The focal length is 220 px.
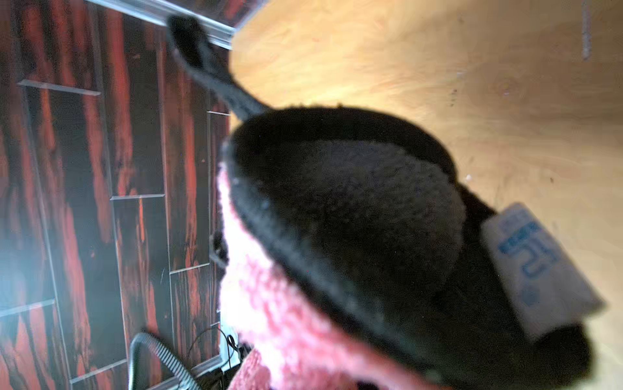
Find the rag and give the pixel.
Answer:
[270, 304]

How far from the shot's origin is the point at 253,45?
1.520 feet

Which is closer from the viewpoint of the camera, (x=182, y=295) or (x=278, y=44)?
(x=278, y=44)

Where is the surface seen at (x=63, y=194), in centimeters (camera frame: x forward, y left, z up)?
(49.6, 57.2, -0.2)

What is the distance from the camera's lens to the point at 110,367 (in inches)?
24.53

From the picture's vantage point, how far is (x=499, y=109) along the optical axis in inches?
5.78

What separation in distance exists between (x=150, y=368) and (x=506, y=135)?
1013mm

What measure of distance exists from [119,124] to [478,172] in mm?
716

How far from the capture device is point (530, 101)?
0.14 metres

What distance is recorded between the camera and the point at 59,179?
1.603 ft

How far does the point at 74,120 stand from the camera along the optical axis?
484mm

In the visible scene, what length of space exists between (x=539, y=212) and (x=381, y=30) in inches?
7.73

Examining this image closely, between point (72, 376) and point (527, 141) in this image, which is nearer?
point (527, 141)

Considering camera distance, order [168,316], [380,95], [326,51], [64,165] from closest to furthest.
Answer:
[380,95], [326,51], [64,165], [168,316]

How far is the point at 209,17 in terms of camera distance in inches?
22.13

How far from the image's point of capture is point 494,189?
0.15 metres

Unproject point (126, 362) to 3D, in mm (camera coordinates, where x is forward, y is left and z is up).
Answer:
(646, 558, -468)
